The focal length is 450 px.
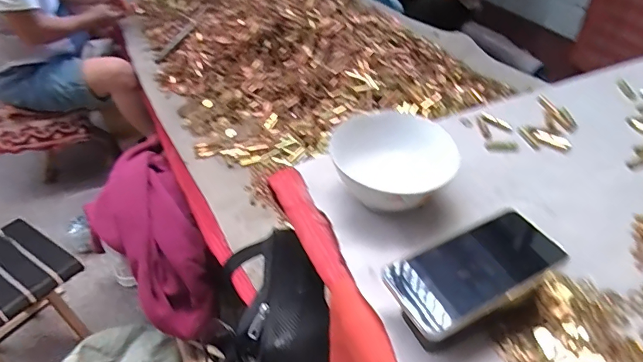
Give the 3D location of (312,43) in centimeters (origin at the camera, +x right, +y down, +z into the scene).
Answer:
(-2.2, -32.9, 107.9)

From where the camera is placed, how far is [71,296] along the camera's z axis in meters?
1.228

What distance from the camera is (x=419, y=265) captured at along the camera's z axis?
41.2cm

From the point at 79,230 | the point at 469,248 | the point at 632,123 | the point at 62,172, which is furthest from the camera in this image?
the point at 62,172

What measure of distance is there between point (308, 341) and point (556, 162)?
410mm

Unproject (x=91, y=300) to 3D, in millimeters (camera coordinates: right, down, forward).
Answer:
(-628, 325, 1230)

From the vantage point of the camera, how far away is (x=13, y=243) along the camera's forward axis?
100.6 centimetres

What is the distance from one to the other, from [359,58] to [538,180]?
52.2 cm

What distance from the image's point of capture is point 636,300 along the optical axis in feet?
1.473

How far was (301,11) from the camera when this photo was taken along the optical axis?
1.119 metres

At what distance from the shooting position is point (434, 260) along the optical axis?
41.8 cm

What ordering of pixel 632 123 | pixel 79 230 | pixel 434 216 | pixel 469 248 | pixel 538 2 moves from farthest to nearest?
1. pixel 538 2
2. pixel 79 230
3. pixel 632 123
4. pixel 434 216
5. pixel 469 248

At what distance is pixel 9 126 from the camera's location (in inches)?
54.11

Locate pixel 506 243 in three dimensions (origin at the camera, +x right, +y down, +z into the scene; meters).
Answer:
(0.176, 0.060, 0.429)

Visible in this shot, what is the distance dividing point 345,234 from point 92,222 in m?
0.672

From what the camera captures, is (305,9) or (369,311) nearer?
(369,311)

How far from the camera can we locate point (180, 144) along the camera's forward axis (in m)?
1.023

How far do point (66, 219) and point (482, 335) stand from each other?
1368mm

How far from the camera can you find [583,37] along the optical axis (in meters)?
1.802

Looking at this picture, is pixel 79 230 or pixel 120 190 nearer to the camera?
pixel 120 190

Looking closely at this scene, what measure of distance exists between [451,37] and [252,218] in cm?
95.3

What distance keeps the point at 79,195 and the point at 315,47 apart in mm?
879
